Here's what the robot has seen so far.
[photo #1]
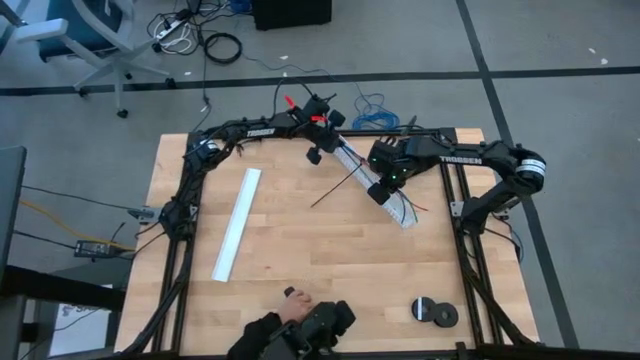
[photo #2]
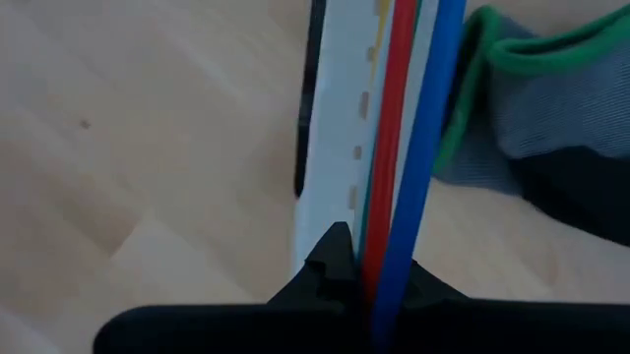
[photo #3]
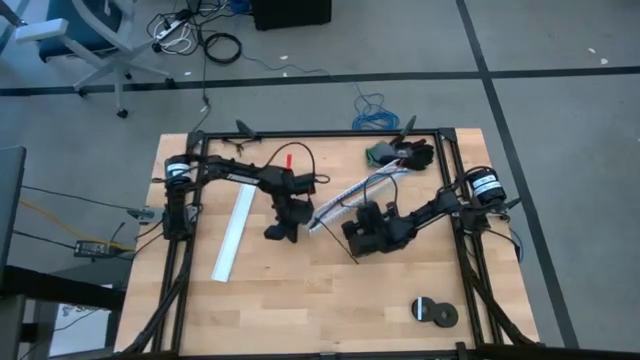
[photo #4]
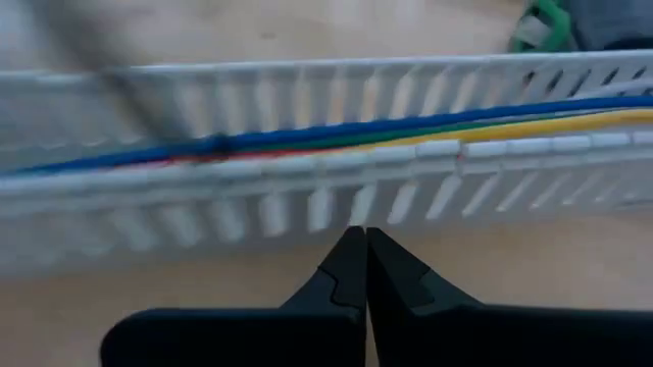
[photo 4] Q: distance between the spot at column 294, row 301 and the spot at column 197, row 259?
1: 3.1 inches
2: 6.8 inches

1

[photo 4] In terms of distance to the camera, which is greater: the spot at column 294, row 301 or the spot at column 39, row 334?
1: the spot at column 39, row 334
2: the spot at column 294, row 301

1

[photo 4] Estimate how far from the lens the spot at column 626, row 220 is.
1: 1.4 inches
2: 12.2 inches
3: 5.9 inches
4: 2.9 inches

3

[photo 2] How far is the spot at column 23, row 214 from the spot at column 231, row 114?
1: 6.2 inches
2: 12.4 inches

1

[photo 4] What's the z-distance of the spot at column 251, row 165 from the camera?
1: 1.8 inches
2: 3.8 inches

2

